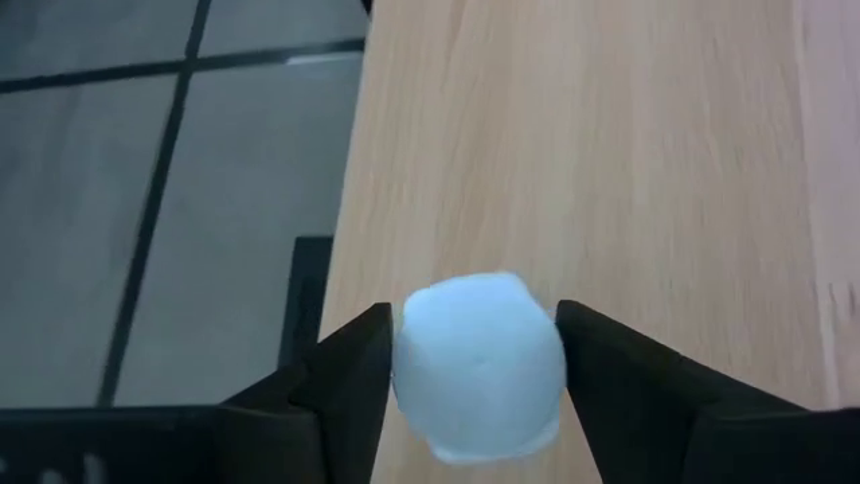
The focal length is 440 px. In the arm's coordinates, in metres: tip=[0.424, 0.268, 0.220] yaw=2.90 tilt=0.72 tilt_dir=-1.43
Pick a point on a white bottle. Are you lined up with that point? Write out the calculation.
White bottle: at (479, 363)
Where the gripper would land if lowered straight down: (517, 346)
Error right in the image ~ 0.004 m
Error up in the image ~ -0.010 m
Image right, in the arm's axes = (cos(yaw), sin(yaw)) = (cos(2.90), sin(2.90)) = (-0.971, 0.239)
Image up, in the arm's axes = (-sin(yaw), cos(yaw)) = (-0.239, -0.971)
Move = error right * image right + error up * image up = 0.004 * (-0.971, 0.239) + (-0.010) * (-0.239, -0.971) = (-0.001, 0.011) m
New position = tip + move = (0.424, 0.268) + (-0.001, 0.011) = (0.423, 0.279) m
Length of the move = sqrt((-0.001)**2 + 0.011**2) = 0.011 m
Lined up (within 0.02 m)? 0.011 < 0.02, so yes
